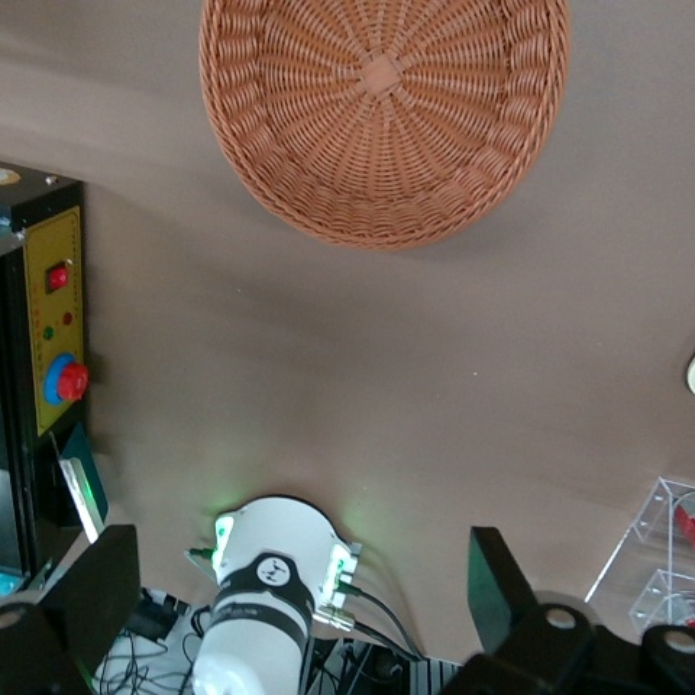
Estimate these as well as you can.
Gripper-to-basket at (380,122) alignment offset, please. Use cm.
4.1 centimetres to the right / 20.3 centimetres up
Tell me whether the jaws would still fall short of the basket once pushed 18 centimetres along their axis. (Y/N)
Y
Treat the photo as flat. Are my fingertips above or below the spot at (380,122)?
below
